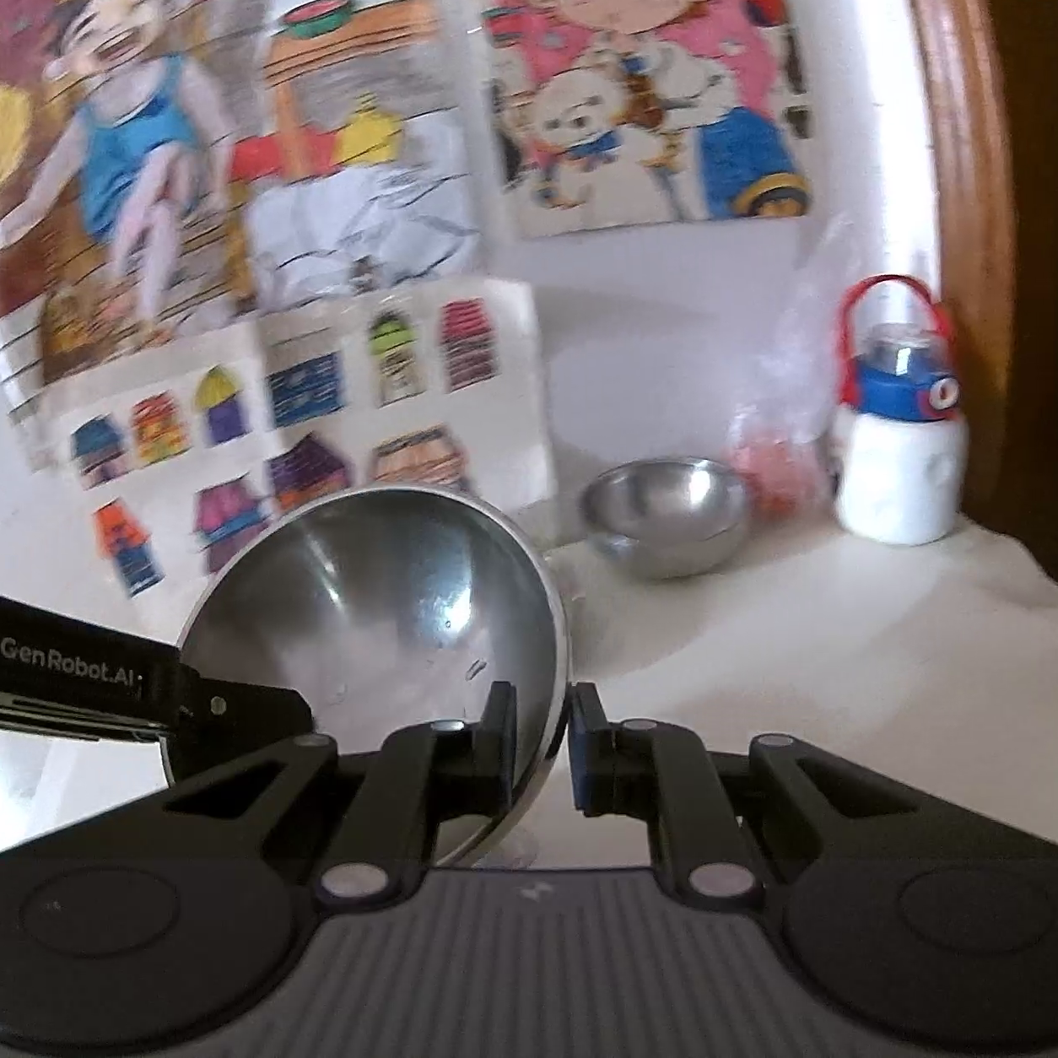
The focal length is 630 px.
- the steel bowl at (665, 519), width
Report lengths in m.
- About 0.117 m, judging by the image.
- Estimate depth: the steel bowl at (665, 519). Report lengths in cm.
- It's about 46.5 cm away.
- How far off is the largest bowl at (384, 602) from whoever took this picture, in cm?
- That's 19.6 cm.
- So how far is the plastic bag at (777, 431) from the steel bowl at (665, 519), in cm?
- Looks like 10.8 cm.
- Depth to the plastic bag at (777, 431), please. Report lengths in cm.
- Around 41.9 cm.
